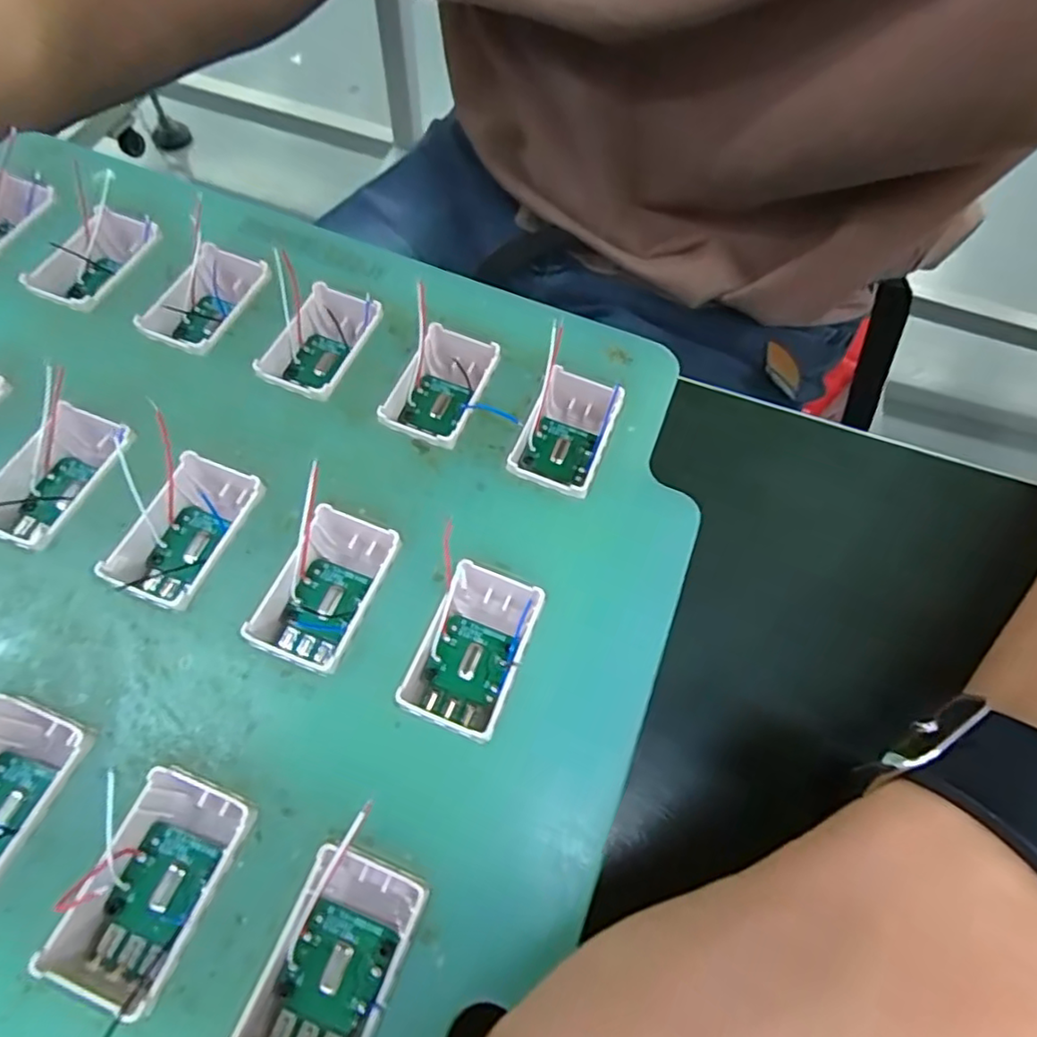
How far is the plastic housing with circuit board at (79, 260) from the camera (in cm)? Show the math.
Opposite edges: (46, 299), (144, 218)
Actual size ≈ 3.3 cm
Size in pixels = sqrt((144 - 46)^2 + (299 - 218)^2) = 127 px
Focal length ≈ 610 px
Depth = focal length * actual size / size in pixels = 610 * 3.3 / 127 = 15.9 cm
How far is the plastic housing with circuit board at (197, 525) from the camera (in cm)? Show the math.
Opposite edges: (224, 466), (134, 596)
Actual size ≈ 3.3 cm
Size in pixels = sqrt((224 - 134)^2 + (596 - 466)^2) = 158 px
Depth = focal length * actual size / size in pixels = 610 * 3.3 / 158 = 12.7 cm
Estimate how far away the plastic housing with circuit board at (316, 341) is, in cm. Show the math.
Opposite edges: (354, 296), (290, 391)
Actual size ≈ 2.9 cm
Size in pixels = sqrt((354 - 290)^2 + (391 - 296)^2) = 115 px
Depth = focal length * actual size / size in pixels = 610 * 2.9 / 115 = 15.4 cm
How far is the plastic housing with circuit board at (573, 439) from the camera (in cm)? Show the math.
Opposite edges: (587, 378), (544, 486)
Actual size ≈ 2.8 cm
Size in pixels = sqrt((587 - 544)^2 + (486 - 378)^2) = 116 px
Depth = focal length * actual size / size in pixels = 610 * 2.8 / 116 = 14.7 cm
